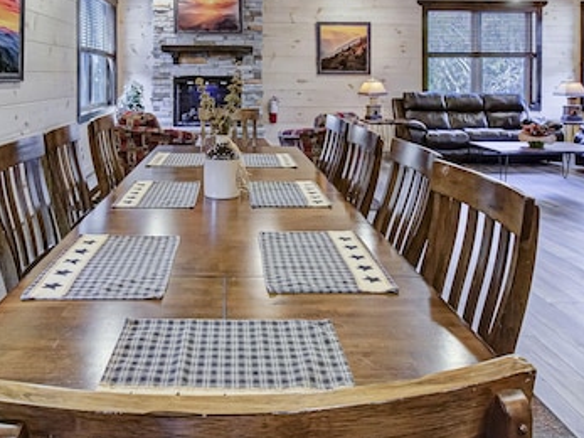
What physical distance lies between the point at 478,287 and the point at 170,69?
8174mm

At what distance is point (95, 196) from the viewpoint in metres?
3.81

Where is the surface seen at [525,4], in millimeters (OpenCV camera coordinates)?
(3319, -3066, 10331)

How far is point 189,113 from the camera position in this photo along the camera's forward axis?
30.4ft

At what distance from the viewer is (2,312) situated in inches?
49.1

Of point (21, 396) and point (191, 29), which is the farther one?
point (191, 29)

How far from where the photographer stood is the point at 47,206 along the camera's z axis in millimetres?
2369

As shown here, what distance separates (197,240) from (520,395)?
133cm

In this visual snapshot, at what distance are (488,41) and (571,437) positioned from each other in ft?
33.8

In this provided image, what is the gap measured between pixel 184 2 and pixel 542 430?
878 cm

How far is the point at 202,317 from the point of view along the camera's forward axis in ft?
4.07

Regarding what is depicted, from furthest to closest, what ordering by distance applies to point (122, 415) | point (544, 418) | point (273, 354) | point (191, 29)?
point (191, 29) > point (273, 354) > point (544, 418) > point (122, 415)

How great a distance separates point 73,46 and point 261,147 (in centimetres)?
336

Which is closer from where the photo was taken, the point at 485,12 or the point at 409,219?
the point at 409,219

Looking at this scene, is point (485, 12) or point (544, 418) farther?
point (485, 12)

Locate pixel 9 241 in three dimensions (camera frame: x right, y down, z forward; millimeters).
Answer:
(-786, 63, 1891)

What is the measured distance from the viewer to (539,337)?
3.26m

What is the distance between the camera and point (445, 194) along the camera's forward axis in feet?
5.40

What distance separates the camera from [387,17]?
32.9ft

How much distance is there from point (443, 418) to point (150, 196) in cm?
199

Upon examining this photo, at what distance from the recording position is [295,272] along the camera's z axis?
1532 millimetres

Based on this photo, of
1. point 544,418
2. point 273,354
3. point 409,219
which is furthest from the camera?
point 409,219

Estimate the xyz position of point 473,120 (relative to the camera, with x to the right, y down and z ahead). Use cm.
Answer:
(250, -136, 996)
